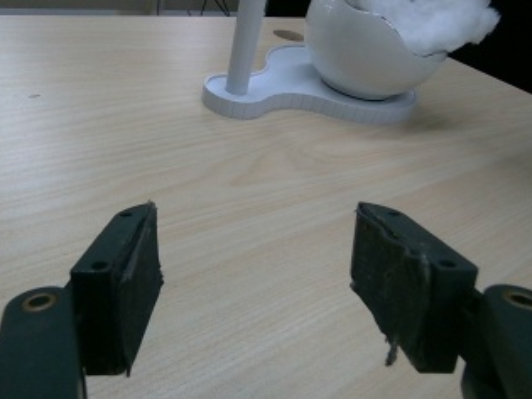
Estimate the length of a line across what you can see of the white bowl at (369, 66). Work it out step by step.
Actual size ~ 11.3 cm
Opposite edges: (306, 27), (418, 83)
Size in the image = sqrt((418 - 306)**2 + (83 - 27)**2) = 125 px
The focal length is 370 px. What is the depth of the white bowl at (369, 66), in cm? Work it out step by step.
Depth = focal length * actual size / size in the image = 370 * 11.3 / 125 = 33.4 cm
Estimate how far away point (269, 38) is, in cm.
50.6
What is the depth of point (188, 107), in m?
0.32
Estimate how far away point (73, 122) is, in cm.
26.7
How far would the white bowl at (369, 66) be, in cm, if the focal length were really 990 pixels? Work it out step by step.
Depth = focal length * actual size / size in the image = 990 * 11.3 / 125 = 89.5 cm
